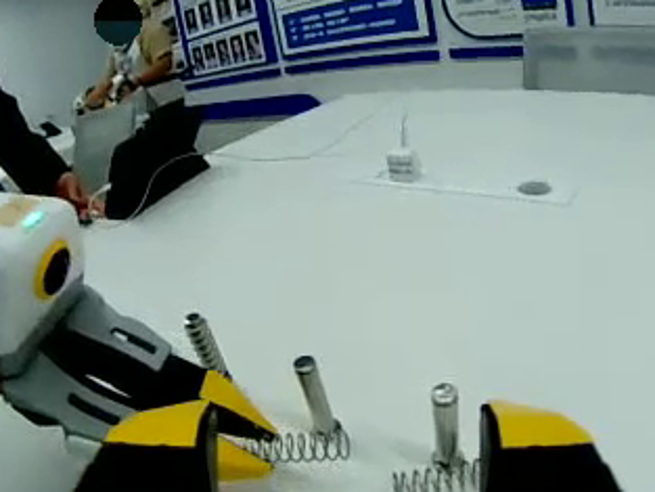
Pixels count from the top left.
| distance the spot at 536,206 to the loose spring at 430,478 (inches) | 12.9 |
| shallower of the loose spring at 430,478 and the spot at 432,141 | loose spring at 430,478 |
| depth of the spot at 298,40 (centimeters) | 274.5 |
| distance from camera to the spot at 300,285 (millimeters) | 394 |
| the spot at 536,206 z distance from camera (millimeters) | 429 |
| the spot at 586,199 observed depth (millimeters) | 413 |
